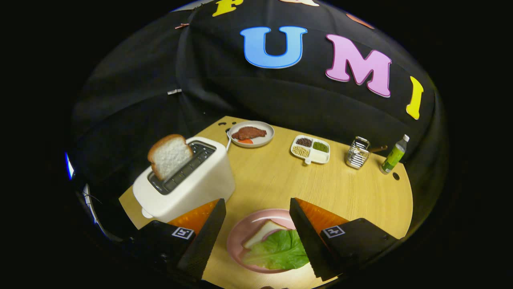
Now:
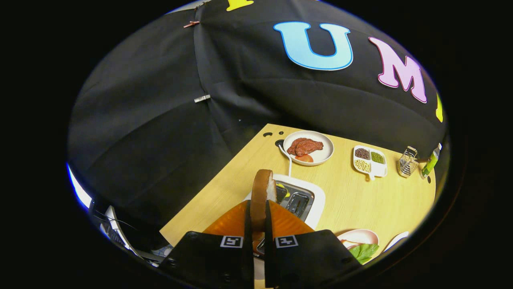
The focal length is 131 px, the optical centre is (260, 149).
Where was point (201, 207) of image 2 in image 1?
hidden
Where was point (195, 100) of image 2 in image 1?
[168, 93]
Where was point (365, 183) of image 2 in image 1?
[301, 167]
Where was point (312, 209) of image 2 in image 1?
[208, 159]
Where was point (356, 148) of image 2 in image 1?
[298, 137]
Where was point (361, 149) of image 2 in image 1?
[304, 138]
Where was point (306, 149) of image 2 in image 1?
[248, 134]
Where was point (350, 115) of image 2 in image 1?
[298, 108]
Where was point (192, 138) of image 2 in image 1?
[161, 125]
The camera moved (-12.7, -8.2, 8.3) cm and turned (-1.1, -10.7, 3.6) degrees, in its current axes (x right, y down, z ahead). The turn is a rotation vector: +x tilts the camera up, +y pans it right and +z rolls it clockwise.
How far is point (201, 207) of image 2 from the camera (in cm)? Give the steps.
Match in image 1: hidden, so can't triangulate
Estimated depth ≈ 35.8 cm
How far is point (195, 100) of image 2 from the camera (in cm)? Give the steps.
Match in image 1: (168, 93)
Lens distortion: too large to triangulate
Estimated depth ≈ 61.0 cm
